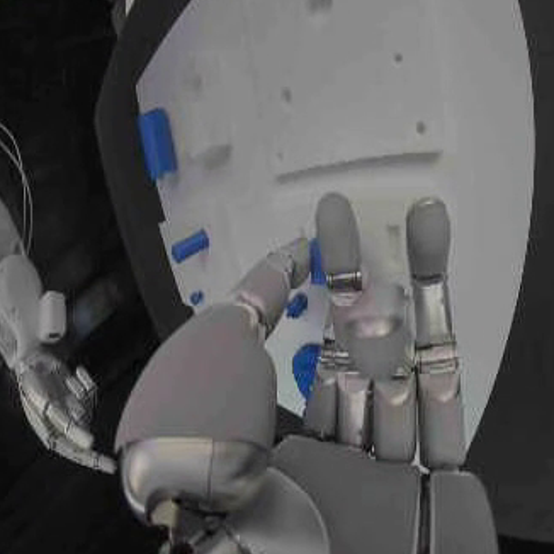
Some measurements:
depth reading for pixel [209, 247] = 23.2 centimetres.
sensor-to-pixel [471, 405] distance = 11.9 centimetres.
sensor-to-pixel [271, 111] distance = 14.0 centimetres.
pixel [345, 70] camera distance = 10.4 centimetres.
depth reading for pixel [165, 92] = 20.0 centimetres.
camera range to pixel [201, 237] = 22.4 centimetres.
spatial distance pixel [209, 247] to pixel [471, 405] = 25.3 centimetres.
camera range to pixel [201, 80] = 16.0 centimetres.
